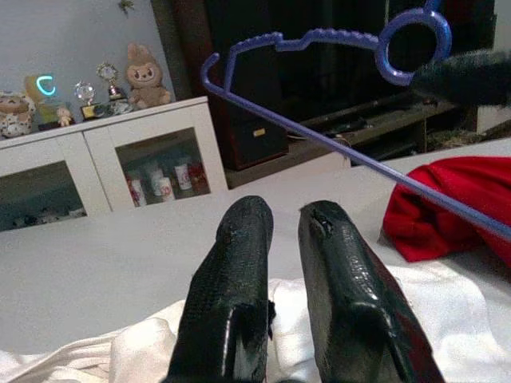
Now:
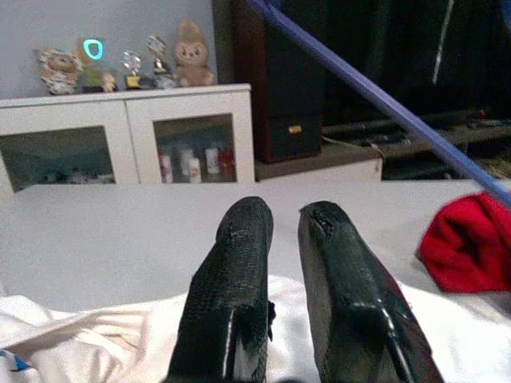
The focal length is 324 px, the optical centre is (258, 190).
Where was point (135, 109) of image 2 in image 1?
[95, 139]
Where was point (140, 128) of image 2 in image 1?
[104, 156]
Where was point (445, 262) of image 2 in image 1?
[407, 234]
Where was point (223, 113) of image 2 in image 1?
[185, 128]
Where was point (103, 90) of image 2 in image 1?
[59, 125]
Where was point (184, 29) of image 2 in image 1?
[133, 52]
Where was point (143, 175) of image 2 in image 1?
[114, 203]
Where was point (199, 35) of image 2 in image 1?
[149, 56]
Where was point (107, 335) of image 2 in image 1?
[83, 368]
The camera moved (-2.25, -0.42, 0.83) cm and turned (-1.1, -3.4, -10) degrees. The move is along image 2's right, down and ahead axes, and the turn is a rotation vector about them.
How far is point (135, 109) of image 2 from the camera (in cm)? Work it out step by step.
Same point in image 1: (95, 139)
Lens distortion: small
Corrected for the turn = (95, 139) rotated by (1.1, 3.4, 10) degrees = (129, 109)
Parallax in x = 129 − 135 = -6 px, too small to triangulate
Depth by eye ≈ 93.4 cm
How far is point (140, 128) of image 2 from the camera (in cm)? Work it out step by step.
Same point in image 1: (104, 156)
Lens distortion: small
Corrected for the turn = (104, 156) rotated by (1.1, 3.4, 10) degrees = (135, 127)
Parallax in x = 135 − 140 = -5 px, too small to triangulate
Depth by eye ≈ 95.5 cm
